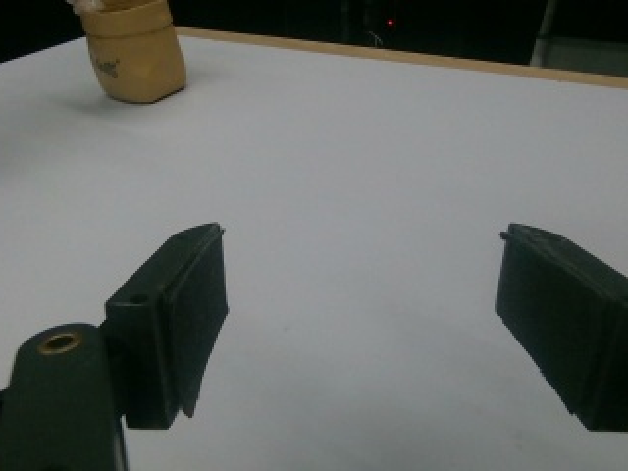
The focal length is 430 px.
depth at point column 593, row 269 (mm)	74
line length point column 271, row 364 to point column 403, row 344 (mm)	51
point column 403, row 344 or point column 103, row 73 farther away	point column 103, row 73
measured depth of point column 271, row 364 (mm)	164
